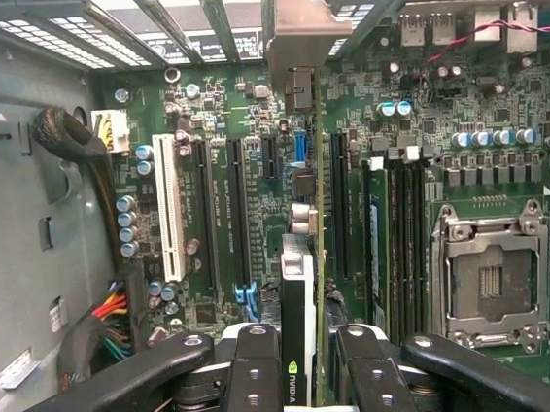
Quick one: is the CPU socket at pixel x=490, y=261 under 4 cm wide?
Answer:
No
